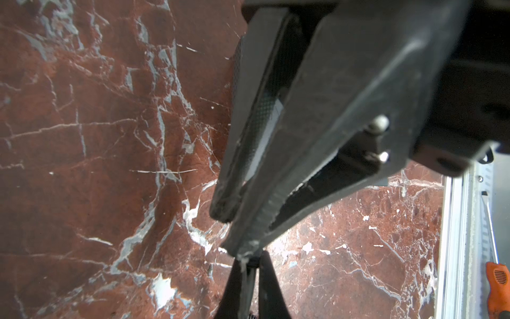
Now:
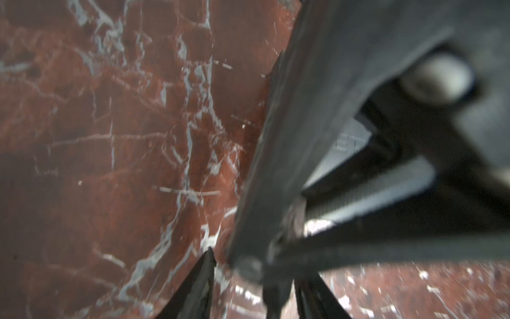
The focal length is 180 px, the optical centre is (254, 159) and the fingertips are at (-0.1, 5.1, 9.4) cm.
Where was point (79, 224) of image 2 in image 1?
[58, 212]
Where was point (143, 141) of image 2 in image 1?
[114, 127]
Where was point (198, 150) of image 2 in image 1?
[170, 132]
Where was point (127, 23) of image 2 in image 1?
[76, 3]
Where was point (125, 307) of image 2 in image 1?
[118, 280]
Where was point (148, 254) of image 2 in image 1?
[134, 232]
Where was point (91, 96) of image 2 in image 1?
[48, 84]
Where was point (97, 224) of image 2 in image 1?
[77, 211]
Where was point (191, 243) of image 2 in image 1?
[174, 216]
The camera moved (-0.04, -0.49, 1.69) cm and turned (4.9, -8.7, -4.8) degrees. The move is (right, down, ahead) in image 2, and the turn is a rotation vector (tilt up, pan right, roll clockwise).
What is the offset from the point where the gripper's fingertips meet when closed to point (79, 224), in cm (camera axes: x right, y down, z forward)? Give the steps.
Same point in image 1: (58, 212)
Lens distortion: small
With the camera's turn undone = (58, 212) rotated by (-4.9, 8.7, 4.8) degrees = (102, 207)
Disparity in x = 102 - 79 = 23 px
Pixels from centre = 102 - 254 = -152 px
Depth = (focal length * move right - pixels from centre * move ahead) / disparity = (180 * (-0.04) - (-152) * 1.69) / 23 = (-7.2 - (-256.88)) / 23 = 249.68 / 23 = 10.9 cm
Right of the camera ≈ -10.7 cm
Down from the camera ≈ 3.7 cm
From the fingertips = (right, down, depth) - fingertips = (-10.7, 3.7, 10.9) - (-0.1, 5.1, 9.4) = (-10.6, -1.4, 1.5) cm
Would closing now pinch that exact spot? no
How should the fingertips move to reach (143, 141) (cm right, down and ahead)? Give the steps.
Same point in image 1: (114, 127)
Lens distortion: small
With the camera's turn undone = (114, 127) rotated by (-4.9, 8.7, 4.8) degrees = (157, 136)
Disparity in x = 157 - 143 = 14 px
Pixels from centre = 157 - 254 = -97 px
Depth = (focal length * move right - pixels from centre * move ahead) / disparity = (180 * (-0.04) - (-97) * 1.69) / 14 = (-7.2 - (-163.93)) / 14 = 156.73 / 14 = 11.2 cm
Right of the camera = (x - centre x) * depth / focal length = (143 - 254) * 11.2 / 180 = -6.9 cm
Down from the camera = (y - centre y) * depth / focal length = (141 - 159) * 11.2 / 180 = -1.1 cm
From the fingertips = (right, down, depth) - fingertips = (-6.9, -1.1, 11.2) - (-0.1, 5.1, 9.4) = (-6.8, -6.2, 1.8) cm
Would closing now pinch that exact spot? no
